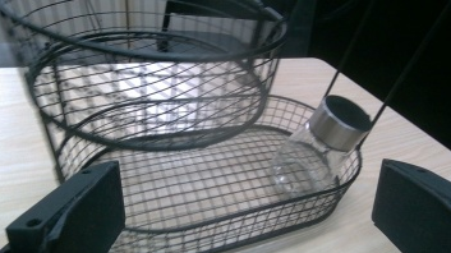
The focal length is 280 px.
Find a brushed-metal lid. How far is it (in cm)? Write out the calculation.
Location: (340, 123)
Edges: (317, 107), (361, 138)
Apparent size = √((361 - 317)² + (138 - 107)²) = 54 px
Actual size ≈ 4.7 cm
Depth = focal length × actual size / apparent size = 280 × 4.7 / 54 = 24.4 cm
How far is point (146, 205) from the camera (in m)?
0.278
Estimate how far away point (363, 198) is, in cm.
34.0
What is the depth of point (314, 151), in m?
0.264
